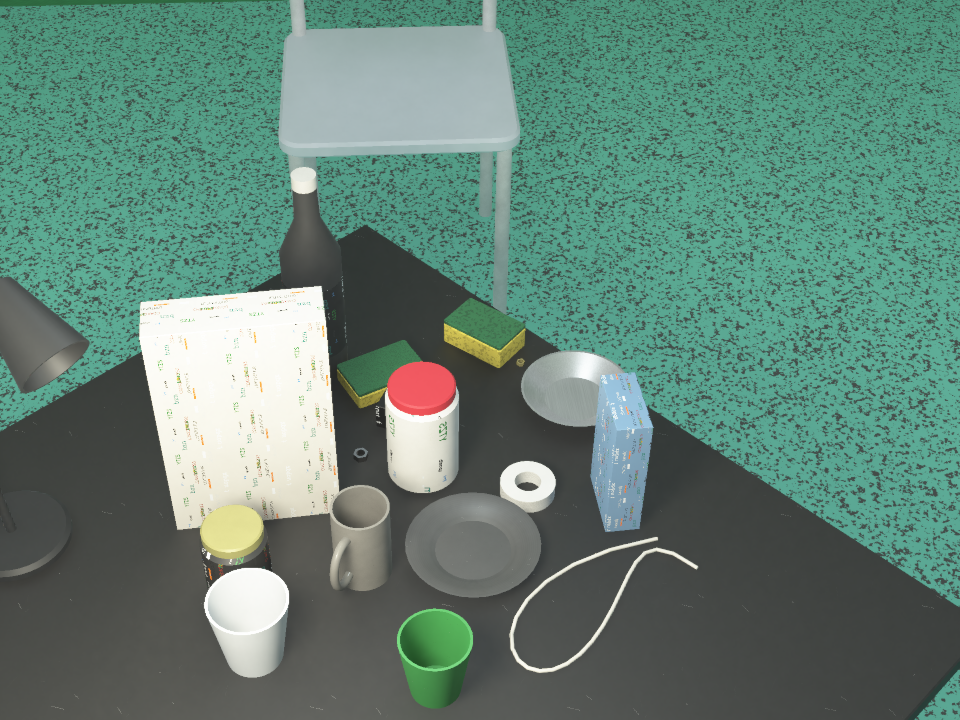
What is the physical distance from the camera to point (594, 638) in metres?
1.53

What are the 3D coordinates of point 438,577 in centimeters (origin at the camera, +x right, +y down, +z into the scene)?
(-4.7, 24.4, 158.2)

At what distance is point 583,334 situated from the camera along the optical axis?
2.85 meters

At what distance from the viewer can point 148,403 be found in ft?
5.90

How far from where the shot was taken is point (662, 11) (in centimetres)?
383.4

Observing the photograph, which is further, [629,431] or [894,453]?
[894,453]

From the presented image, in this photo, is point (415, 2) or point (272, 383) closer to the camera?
point (272, 383)

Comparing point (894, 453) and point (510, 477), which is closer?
point (510, 477)

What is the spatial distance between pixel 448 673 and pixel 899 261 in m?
1.95

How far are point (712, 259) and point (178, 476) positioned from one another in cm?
171.1

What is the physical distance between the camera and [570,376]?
1.84 metres

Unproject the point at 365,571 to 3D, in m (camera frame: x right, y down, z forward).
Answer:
(-0.127, 0.234, 1.558)

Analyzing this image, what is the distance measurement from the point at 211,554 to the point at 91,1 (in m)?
2.70

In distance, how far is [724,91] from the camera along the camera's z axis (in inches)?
139.21

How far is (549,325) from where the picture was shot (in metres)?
2.87

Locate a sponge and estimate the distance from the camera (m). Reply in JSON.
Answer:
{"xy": [374, 371], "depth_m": 1.808}

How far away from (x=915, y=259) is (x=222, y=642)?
206.0 cm

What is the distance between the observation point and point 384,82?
267.7cm
